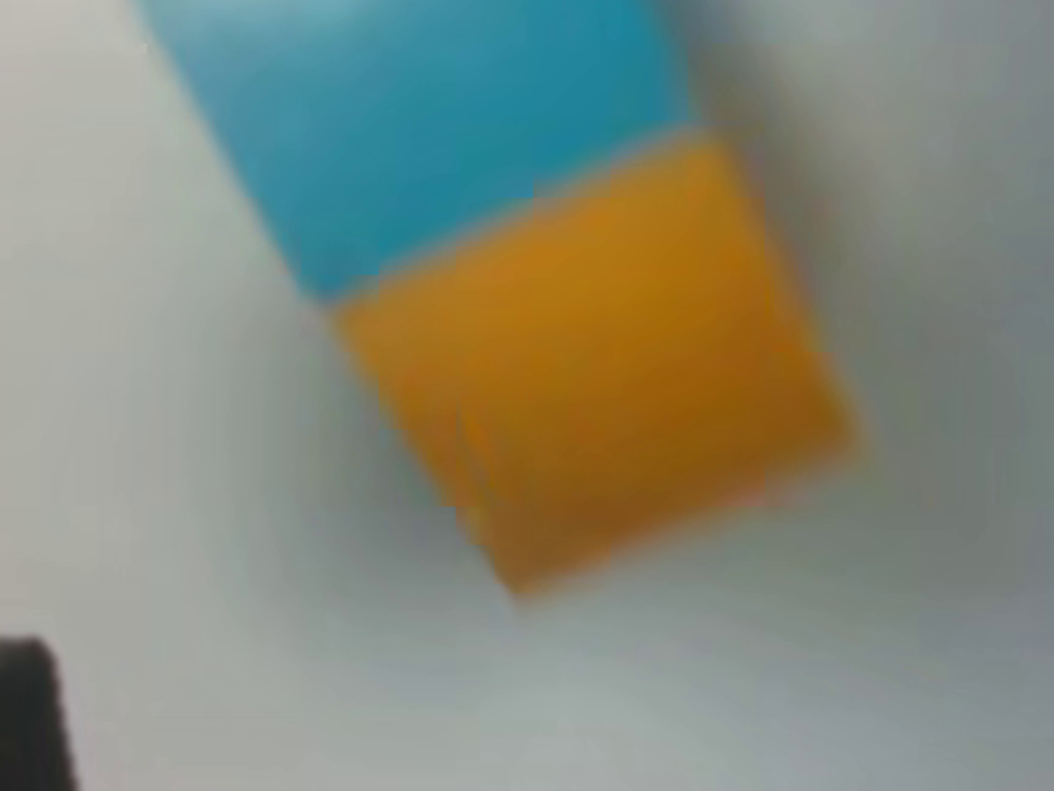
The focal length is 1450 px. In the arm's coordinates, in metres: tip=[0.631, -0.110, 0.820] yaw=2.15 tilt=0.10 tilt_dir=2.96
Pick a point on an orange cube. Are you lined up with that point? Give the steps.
Orange cube: pixel (587, 365)
Going straight down, the gripper lands at: (629, 535)
Error right in the picture ≈ -0.004 m
Error up in the picture ≈ 0.018 m
Picture right, in the arm's axes = (cos(yaw), sin(yaw)) = (cos(2.15), sin(2.15)) = (-0.547, 0.837)
Picture up, in the arm's axes = (-sin(yaw), cos(yaw)) = (-0.837, -0.547)
Move = error right × picture right + error up × picture up = -0.004 × (-0.547, 0.837) + 0.018 × (-0.837, -0.547) = (-0.013, -0.013) m
Target = tip + move = (0.631, -0.110) + (-0.013, -0.013) = (0.618, -0.123) m
Length of the move = √((-0.013)² + (-0.013)²) = 0.018 m
Lined up (within 0.02 m)? 0.018 < 0.02, so yes
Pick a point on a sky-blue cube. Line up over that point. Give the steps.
Sky-blue cube: pixel (418, 49)
Going straight down, the gripper lands at: (629, 535)
Error right in the picture ≈ -0.019 m
Error up in the picture ≈ 0.048 m
Picture right, in the arm's axes = (cos(yaw), sin(yaw)) = (cos(2.15), sin(2.15)) = (-0.547, 0.837)
Picture up, in the arm's axes = (-sin(yaw), cos(yaw)) = (-0.837, -0.547)
Move = error right × picture right + error up × picture up = -0.019 × (-0.547, 0.837) + 0.048 × (-0.837, -0.547) = (-0.030, -0.042) m
Target = tip + move = (0.631, -0.110) + (-0.030, -0.042) = (0.601, -0.152) m
Length of the move = √((-0.030)² + (-0.042)²) = 0.052 m
Lined up already (within 0.02 m)? 0.052 ≥ 0.02, so no
